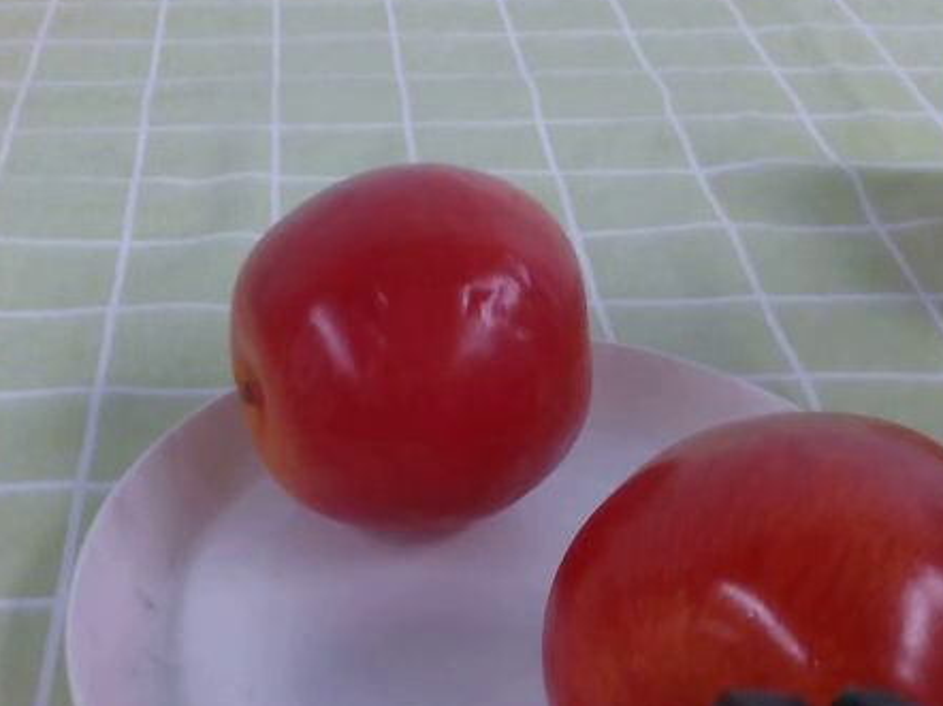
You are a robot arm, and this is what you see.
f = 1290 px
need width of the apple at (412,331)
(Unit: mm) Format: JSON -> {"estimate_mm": 73}
